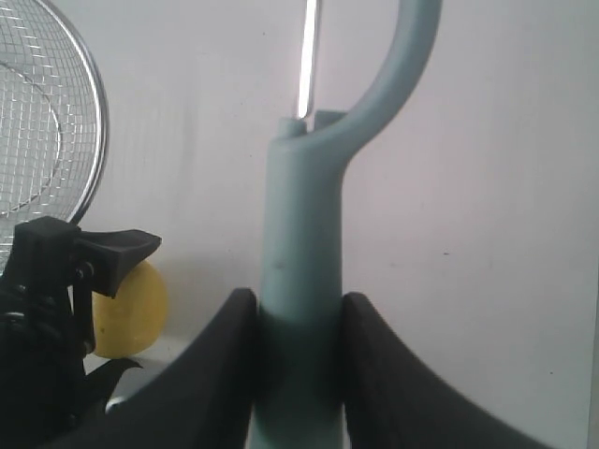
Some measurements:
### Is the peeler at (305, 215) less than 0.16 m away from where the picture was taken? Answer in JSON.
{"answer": true}

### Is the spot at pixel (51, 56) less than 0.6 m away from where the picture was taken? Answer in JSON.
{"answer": true}

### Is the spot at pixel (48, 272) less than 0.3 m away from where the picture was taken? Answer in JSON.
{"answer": true}

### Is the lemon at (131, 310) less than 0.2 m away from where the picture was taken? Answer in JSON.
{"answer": false}

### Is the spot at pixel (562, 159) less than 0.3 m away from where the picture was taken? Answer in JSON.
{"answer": false}

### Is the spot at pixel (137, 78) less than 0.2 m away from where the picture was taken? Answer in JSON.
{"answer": false}

